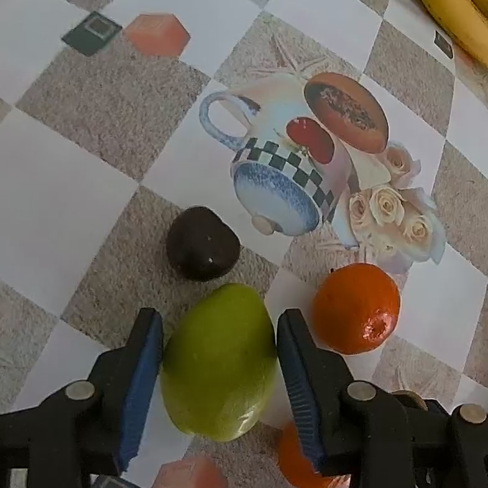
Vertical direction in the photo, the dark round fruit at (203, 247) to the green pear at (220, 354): down.
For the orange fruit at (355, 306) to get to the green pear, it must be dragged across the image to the left.
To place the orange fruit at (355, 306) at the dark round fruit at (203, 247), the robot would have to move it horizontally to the left in the image.
